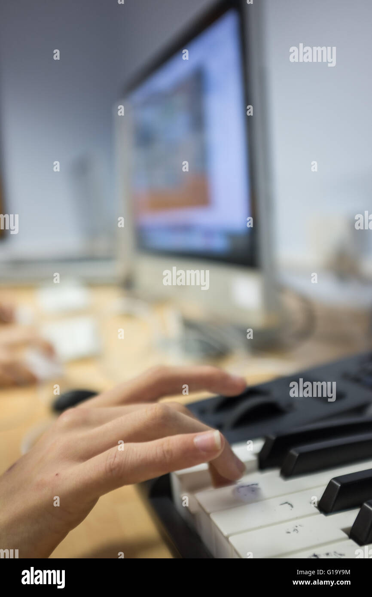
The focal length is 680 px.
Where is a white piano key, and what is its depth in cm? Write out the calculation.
Pixel: (293, 535)
Opposite edges: (234, 549), (354, 519)
Apparent size = √((354 - 234)² + (549 - 519)²) = 124 px
Real size ≈ 6.6 cm
Distance from the camera = focal length × real size / apparent size = 680 × 6.6 / 124 = 36.2 cm
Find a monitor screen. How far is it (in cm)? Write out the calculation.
Pixel: (194, 150)
Opposite edges: (189, 254), (203, 28)
Apparent size = √((203 - 189)² + (254 - 28)²) = 226 px
Real size ≈ 26.5 cm
Distance from the camera = focal length × real size / apparent size = 680 × 26.5 / 226 = 79.7 cm
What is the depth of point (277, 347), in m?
0.76
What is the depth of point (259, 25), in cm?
65.8
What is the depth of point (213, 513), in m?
0.38
